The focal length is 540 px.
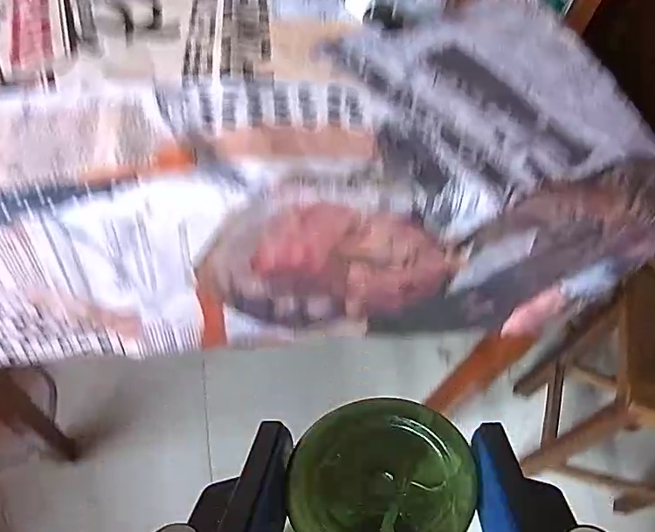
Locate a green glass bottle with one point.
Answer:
(382, 495)

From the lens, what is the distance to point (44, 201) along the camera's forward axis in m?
0.296

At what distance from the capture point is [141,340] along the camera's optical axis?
445 mm

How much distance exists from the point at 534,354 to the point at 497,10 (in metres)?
0.835

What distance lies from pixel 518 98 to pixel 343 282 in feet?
0.740

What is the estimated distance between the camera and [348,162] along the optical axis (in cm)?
34.7

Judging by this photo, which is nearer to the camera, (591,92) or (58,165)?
(58,165)

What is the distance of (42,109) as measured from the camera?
33.7cm

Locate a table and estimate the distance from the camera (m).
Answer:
(227, 135), 0.345 m

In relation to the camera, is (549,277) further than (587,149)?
Yes

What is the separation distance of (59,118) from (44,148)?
0.031m

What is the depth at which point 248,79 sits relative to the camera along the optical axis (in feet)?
1.257

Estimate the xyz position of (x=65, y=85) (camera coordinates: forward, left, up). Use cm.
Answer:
(35.4, 19.9, 13.7)

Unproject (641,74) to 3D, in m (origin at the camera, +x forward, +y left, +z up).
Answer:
(1.701, -1.168, 0.758)

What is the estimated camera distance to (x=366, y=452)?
10.9cm

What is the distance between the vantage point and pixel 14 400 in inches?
25.06

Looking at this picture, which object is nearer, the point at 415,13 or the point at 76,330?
the point at 76,330

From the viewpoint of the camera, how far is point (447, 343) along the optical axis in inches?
45.11

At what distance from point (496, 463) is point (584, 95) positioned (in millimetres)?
486
